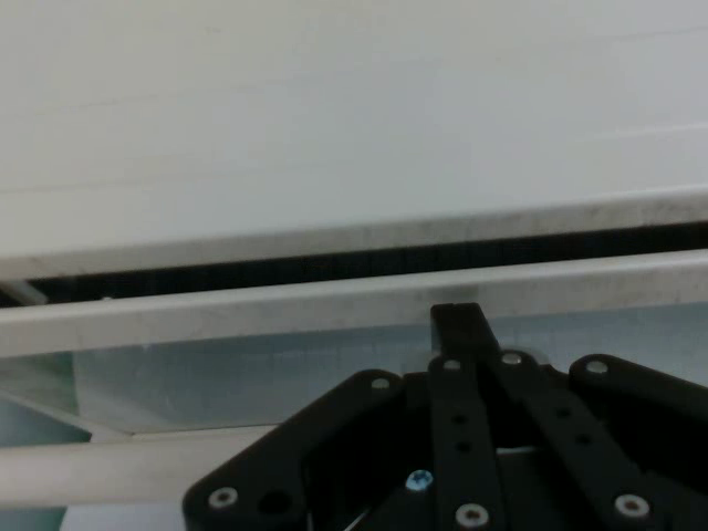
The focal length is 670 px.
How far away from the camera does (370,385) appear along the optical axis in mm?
140

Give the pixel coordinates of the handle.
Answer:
(68, 469)

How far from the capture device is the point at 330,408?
0.131 meters
